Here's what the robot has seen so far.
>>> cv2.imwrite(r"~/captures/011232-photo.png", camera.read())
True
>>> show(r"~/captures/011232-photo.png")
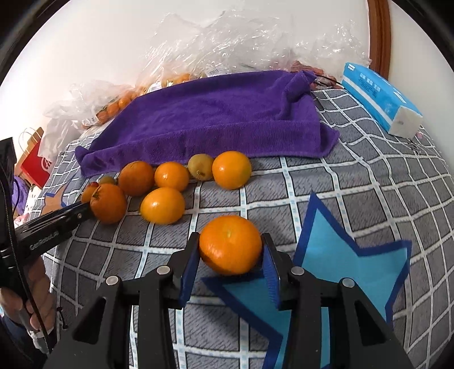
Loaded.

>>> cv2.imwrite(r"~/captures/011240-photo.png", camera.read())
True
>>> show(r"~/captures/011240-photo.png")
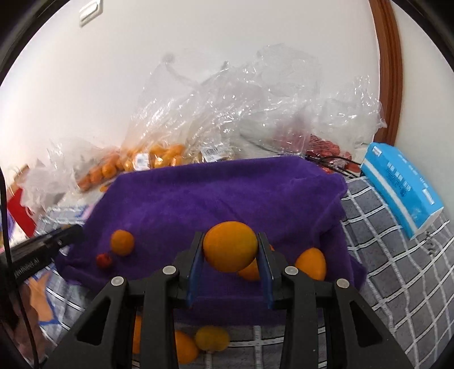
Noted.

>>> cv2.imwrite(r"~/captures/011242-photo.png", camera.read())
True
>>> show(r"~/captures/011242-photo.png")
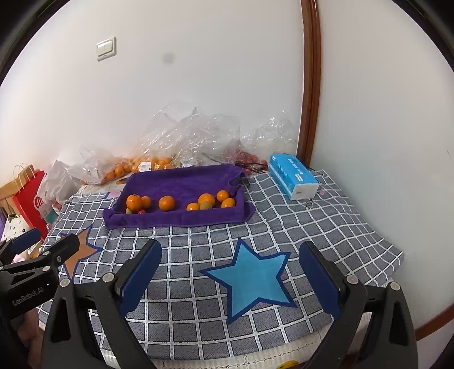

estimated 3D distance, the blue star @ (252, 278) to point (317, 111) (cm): 66.0
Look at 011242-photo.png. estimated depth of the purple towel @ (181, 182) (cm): 52.3
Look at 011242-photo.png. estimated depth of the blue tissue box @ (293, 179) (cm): 43.0
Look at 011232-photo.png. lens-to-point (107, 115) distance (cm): 37.6
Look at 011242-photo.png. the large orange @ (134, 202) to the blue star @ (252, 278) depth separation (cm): 9.2
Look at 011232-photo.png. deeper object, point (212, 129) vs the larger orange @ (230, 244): point (212, 129)
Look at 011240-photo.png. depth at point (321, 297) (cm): 6.1
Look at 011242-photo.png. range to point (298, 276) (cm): 27.2
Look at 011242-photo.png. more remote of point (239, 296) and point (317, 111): point (317, 111)
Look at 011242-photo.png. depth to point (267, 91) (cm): 58.9
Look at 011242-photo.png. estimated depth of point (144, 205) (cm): 41.1
